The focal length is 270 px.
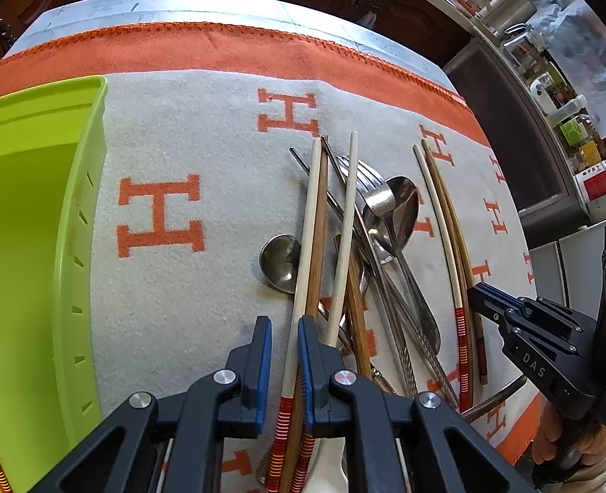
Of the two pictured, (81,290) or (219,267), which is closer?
(81,290)

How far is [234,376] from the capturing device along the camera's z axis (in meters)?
0.07

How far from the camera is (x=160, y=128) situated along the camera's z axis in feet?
0.46

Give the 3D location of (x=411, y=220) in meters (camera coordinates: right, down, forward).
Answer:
(0.073, -0.017, 0.174)

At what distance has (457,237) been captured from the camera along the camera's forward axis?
0.21 m

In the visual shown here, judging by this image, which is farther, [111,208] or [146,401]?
[111,208]

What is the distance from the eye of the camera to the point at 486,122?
2.057ft

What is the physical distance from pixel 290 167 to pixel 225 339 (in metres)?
0.11

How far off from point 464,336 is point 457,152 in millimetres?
212

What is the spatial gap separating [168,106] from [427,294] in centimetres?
22.1

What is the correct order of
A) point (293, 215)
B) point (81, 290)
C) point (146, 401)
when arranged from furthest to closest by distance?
point (293, 215) > point (81, 290) > point (146, 401)

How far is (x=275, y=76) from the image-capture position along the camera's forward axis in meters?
0.19

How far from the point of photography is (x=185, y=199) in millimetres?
134

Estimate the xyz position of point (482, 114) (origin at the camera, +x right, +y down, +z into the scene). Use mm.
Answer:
(555, -403, 632)

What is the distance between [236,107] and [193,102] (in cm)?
3.0

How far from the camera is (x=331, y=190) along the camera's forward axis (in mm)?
173

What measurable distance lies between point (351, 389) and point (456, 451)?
1.50 inches

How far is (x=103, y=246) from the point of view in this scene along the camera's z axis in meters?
0.11

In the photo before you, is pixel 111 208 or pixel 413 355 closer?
pixel 111 208

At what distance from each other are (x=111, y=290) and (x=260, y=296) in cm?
7.6

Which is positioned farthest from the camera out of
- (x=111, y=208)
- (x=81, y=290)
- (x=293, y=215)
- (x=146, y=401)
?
(x=293, y=215)

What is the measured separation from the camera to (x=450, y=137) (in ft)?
0.92

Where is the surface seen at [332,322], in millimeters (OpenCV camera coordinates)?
(15, 39, 136)
